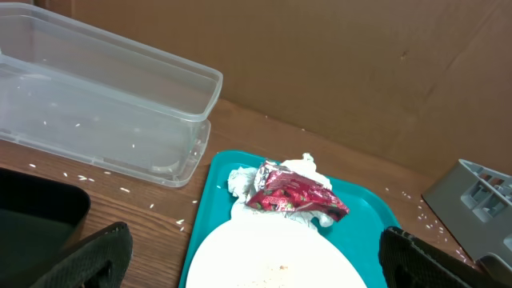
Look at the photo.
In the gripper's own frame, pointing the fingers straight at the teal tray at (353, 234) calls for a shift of 13.5 cm right and 20.2 cm down.
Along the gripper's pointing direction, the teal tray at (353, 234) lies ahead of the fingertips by 20.1 cm.
